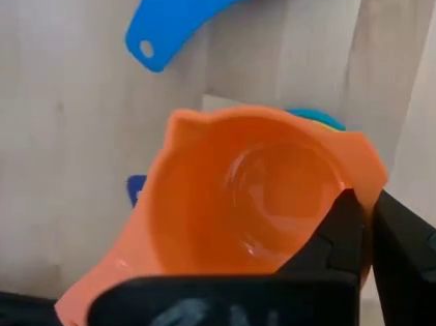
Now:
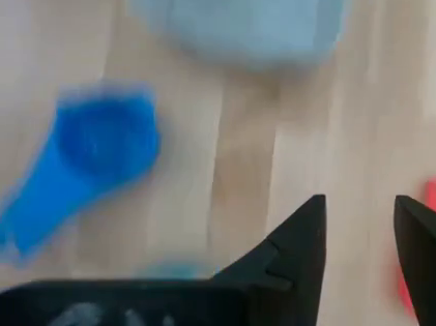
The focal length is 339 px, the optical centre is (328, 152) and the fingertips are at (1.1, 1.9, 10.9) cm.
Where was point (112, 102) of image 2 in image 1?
out of view
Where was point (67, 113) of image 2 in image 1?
out of view
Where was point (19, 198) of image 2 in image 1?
[142, 3]
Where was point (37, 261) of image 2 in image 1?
[168, 70]
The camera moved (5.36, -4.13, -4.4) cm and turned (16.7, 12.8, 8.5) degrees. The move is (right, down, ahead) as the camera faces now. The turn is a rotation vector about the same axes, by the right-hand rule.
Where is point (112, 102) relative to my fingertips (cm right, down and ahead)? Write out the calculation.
Same point in image 1: out of view, so can't triangulate
Depth ≈ 23.5 cm
Right of the camera ≈ -15.2 cm
Down from the camera ≈ -3.4 cm
From the fingertips = (right, down, depth) - fingertips = (-15.2, -3.4, 23.5) - (1.1, 1.9, 10.9) = (-16.3, -5.3, 12.6) cm
If I closed now, would that point be between the fingertips? no
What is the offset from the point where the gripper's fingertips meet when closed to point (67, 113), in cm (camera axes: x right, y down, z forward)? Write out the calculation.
Same point in image 1: out of view, so can't triangulate
Depth ≈ 22.5 cm
Right of the camera ≈ -17.6 cm
Down from the camera ≈ -2.6 cm
From the fingertips = (right, down, depth) - fingertips = (-17.6, -2.6, 22.5) - (1.1, 1.9, 10.9) = (-18.7, -4.5, 11.6) cm
If I closed now, would that point be between the fingertips? no
